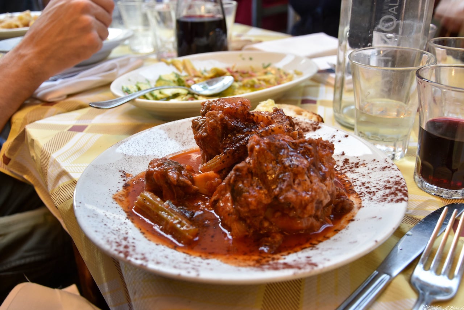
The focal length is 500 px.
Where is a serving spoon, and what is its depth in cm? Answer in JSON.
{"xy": [193, 89], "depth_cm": 58.6}
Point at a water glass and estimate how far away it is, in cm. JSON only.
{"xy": [386, 94], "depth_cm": 47.5}
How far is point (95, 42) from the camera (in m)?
0.630
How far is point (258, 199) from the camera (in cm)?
34.7
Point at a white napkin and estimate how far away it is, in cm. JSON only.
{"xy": [87, 79], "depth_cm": 63.9}
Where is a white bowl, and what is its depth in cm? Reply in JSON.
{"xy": [209, 63], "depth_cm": 69.6}
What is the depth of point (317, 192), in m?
0.343
